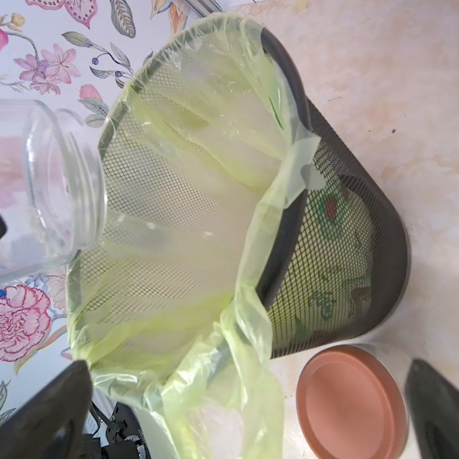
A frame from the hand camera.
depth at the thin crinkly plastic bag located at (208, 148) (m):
0.314
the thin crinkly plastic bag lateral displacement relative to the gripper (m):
left: 0.041
